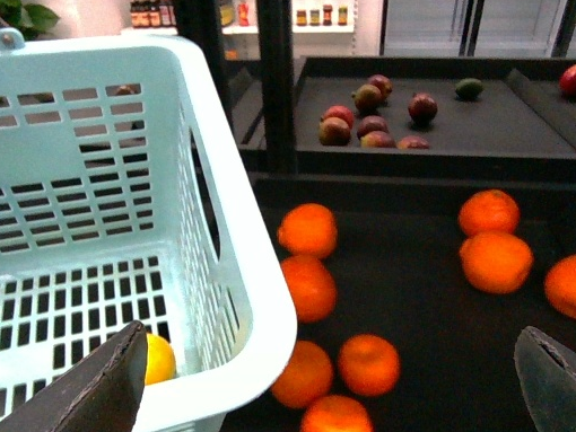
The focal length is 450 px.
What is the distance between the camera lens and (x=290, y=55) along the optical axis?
0.51m

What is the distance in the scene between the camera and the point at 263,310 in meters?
0.18

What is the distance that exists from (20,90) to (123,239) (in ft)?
0.50

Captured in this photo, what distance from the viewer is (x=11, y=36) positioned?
30.1 centimetres

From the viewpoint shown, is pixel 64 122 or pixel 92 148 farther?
pixel 92 148

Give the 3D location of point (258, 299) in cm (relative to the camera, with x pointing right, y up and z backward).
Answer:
(-1.2, -3.4, -18.0)

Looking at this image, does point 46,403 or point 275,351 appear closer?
point 46,403

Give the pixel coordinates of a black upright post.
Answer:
(271, 65)

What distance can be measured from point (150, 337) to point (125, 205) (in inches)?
5.50

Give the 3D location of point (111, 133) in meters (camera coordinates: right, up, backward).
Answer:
(-0.136, 0.063, -0.351)

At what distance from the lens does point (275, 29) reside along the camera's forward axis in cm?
46.7

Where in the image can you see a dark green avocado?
[471,89]

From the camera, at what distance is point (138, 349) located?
0.308 ft

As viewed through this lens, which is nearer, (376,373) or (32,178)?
(32,178)

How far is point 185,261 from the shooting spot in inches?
14.71

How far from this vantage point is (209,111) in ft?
0.90

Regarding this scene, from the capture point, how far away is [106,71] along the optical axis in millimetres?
328

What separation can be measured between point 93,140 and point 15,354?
0.18 meters

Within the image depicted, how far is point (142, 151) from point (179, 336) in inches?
6.06

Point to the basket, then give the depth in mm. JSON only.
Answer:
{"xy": [238, 302], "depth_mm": 199}
